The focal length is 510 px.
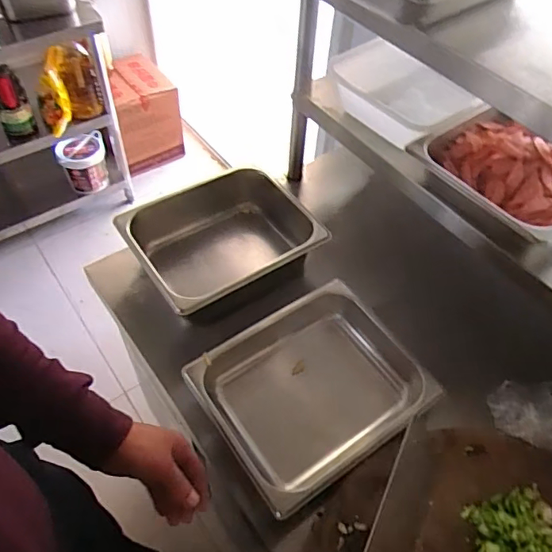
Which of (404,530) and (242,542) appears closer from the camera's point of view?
(404,530)

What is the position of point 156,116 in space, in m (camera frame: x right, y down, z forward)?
(-0.482, -0.642, 2.066)

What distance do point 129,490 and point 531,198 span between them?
1.153m

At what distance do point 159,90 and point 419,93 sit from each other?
1.317 metres

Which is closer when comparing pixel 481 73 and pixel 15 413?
pixel 15 413

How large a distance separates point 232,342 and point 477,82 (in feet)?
1.694

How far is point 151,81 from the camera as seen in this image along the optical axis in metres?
2.053

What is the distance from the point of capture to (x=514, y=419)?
784 millimetres

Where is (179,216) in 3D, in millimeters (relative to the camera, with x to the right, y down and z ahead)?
(-200, -124, 1063)

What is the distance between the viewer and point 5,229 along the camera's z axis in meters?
1.931

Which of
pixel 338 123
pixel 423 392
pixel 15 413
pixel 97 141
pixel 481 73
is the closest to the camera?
pixel 15 413

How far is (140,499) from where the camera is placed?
4.328 feet

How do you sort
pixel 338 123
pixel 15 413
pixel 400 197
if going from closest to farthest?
pixel 15 413
pixel 338 123
pixel 400 197

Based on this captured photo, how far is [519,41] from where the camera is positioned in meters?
0.754

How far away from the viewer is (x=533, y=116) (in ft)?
2.131

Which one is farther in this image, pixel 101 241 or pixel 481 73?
pixel 101 241

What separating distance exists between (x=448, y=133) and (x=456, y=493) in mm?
551

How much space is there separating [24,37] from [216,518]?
4.983 feet

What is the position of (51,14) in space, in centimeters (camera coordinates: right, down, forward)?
(-68.5, -80.0, 156.5)

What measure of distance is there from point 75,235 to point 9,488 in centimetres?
168.7

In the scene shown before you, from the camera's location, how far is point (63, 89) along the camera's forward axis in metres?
1.693

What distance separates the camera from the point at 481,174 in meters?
0.809

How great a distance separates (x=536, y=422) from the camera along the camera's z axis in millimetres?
775
